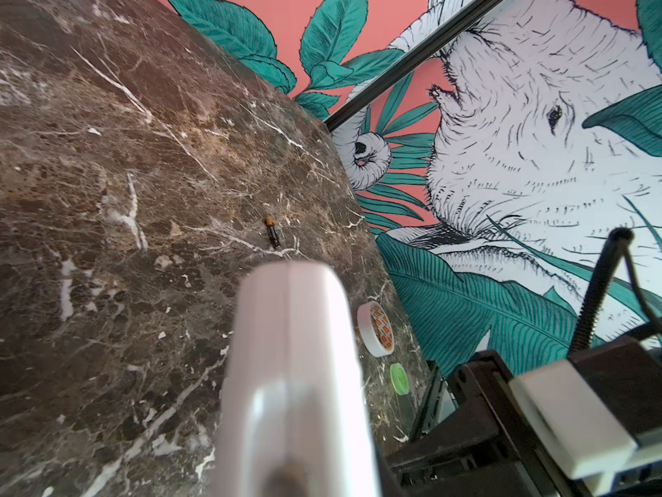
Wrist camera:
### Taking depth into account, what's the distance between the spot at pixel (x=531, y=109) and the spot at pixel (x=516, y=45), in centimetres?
15.4 centimetres

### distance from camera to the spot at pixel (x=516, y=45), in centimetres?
69.5 centimetres

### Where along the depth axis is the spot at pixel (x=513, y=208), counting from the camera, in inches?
27.8 inches

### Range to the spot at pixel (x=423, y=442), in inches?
6.8 inches

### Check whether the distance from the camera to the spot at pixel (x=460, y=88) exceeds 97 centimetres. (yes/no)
no

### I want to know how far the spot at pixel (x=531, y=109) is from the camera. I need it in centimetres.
68.5 centimetres

